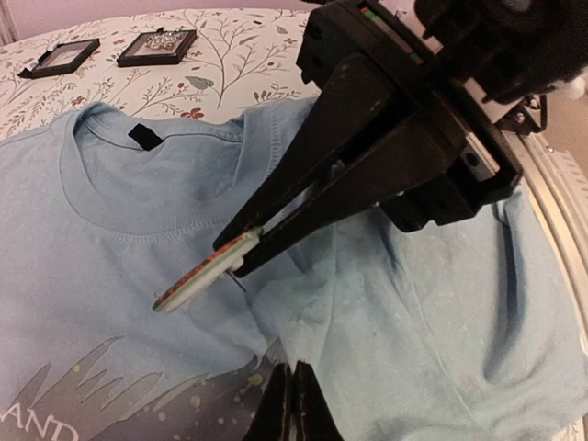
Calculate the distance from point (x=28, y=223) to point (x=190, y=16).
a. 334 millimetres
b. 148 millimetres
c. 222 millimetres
a. 334 millimetres

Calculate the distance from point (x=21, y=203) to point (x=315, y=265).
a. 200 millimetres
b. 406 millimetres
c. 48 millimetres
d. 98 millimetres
a. 200 millimetres

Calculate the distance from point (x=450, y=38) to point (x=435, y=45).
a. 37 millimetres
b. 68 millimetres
a. 37 millimetres

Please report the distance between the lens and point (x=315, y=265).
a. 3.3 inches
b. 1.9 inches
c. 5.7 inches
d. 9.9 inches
c. 5.7 inches

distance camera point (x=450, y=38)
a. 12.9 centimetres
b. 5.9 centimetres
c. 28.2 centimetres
b. 5.9 centimetres

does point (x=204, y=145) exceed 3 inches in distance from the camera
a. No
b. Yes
b. Yes

